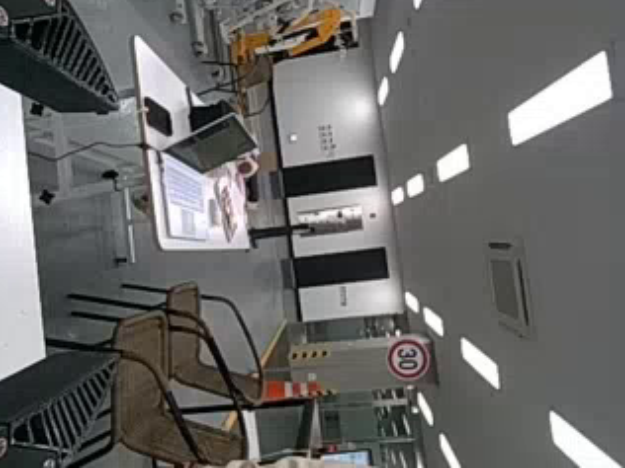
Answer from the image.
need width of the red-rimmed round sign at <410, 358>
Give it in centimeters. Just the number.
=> 44.3
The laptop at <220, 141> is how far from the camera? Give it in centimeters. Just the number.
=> 131.4
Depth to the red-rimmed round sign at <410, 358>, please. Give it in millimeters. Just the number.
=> 4672
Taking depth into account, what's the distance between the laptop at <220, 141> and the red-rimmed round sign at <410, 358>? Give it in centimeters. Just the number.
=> 409.7
